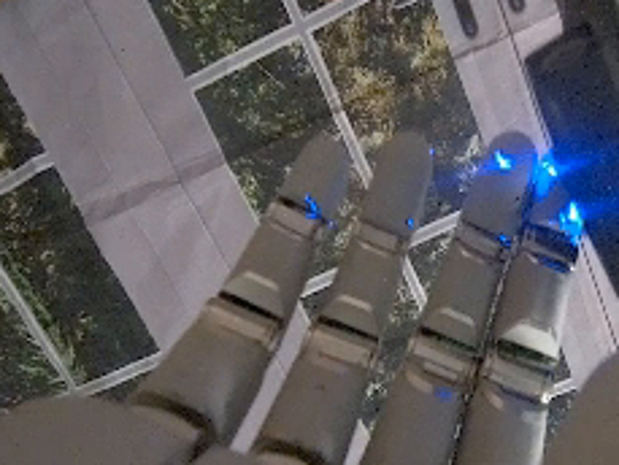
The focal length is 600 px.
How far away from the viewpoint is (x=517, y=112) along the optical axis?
551 mm

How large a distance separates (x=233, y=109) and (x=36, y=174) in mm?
199

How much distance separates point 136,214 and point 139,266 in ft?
0.152

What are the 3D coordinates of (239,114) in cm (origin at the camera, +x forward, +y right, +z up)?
(61.7, -5.5, 9.4)

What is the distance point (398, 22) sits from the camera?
56.7 centimetres

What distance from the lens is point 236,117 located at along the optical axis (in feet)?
2.026

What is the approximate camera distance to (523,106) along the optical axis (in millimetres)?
550

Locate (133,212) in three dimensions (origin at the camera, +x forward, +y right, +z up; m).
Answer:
(0.658, -0.156, 0.012)

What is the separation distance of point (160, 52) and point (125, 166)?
10.2 cm

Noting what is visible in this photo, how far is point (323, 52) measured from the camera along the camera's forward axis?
58.9cm

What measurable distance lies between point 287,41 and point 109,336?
1.073 ft

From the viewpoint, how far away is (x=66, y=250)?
0.686 m

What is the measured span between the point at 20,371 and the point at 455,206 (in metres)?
0.483

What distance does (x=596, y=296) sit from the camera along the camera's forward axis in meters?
0.554

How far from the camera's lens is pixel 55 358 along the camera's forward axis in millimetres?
715

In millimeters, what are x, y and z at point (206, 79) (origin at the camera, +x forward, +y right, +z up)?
(620, -81, 121)

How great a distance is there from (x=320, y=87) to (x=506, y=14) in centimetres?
17.7

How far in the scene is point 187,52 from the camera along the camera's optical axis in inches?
24.40
